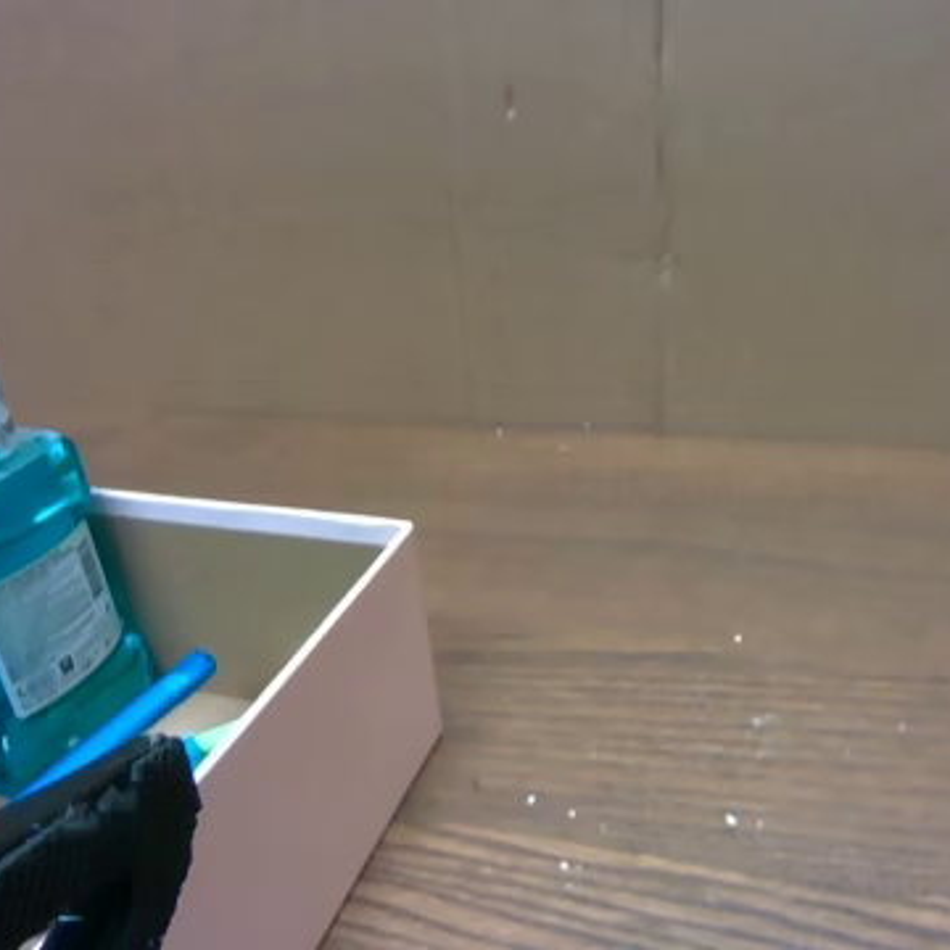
Give me the fingertip distance to the box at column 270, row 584.
1: 23 inches
2: 49 inches
3: 11 inches
=> 3
